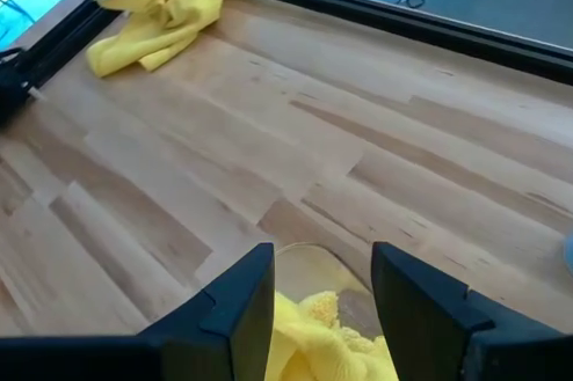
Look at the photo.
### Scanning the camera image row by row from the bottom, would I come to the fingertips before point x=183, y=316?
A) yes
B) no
B) no

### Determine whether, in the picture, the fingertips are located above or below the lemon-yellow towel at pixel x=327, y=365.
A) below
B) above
B) above

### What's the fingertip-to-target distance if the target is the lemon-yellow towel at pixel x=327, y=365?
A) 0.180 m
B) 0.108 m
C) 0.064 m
B) 0.108 m

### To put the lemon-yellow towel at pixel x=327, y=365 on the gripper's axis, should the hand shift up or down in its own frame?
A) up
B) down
B) down

